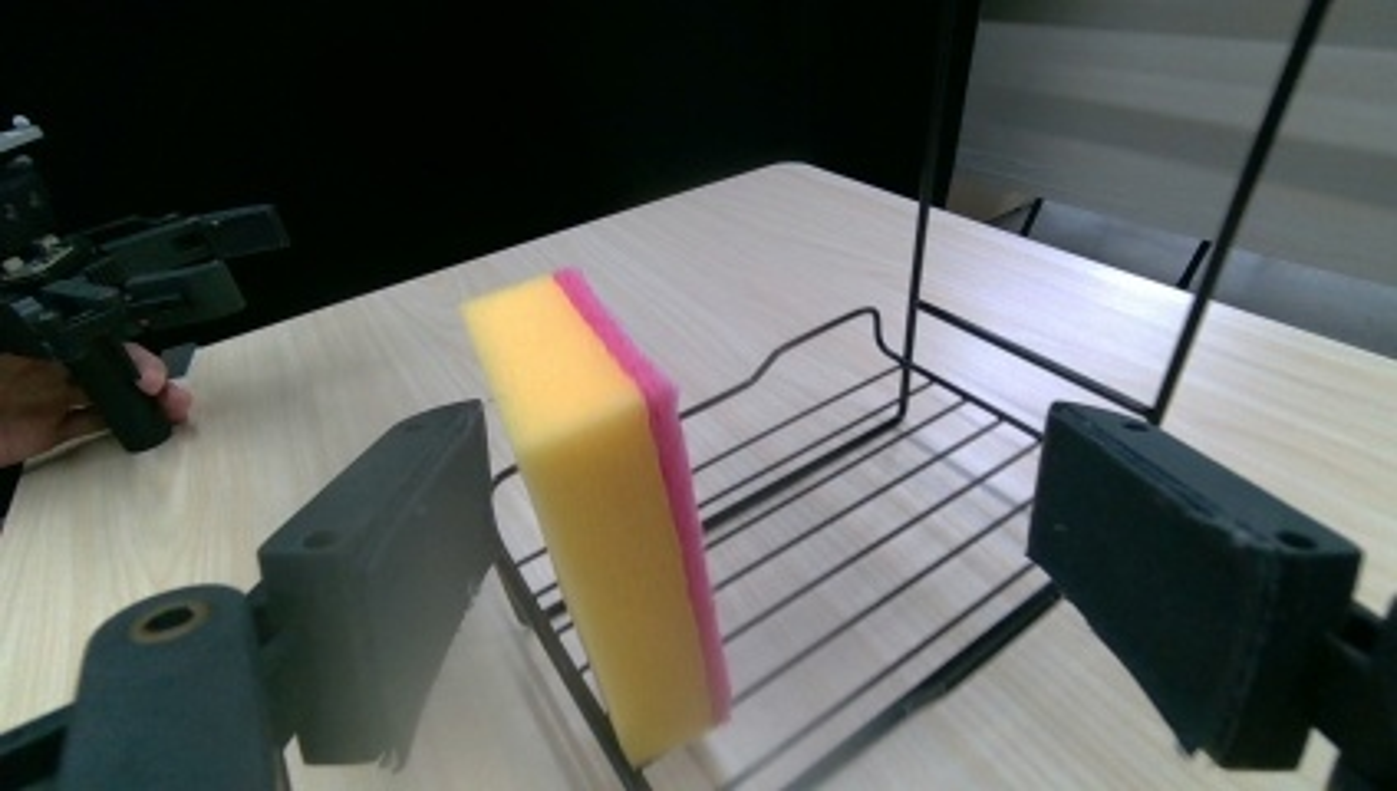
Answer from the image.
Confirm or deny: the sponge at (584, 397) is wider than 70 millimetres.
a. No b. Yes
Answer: a.
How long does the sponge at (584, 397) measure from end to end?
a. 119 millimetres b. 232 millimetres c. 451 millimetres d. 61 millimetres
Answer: a.
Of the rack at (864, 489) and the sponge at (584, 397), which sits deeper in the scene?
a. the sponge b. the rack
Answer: b.
